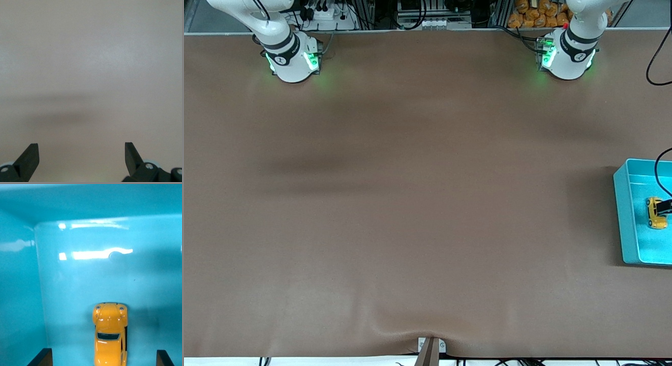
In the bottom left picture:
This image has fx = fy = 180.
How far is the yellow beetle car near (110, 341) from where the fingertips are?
It measures 5.6 centimeters.
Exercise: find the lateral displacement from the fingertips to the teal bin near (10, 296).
Estimate: 10.6 centimeters left.
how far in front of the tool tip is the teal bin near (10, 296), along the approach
3.3 centimeters forward.
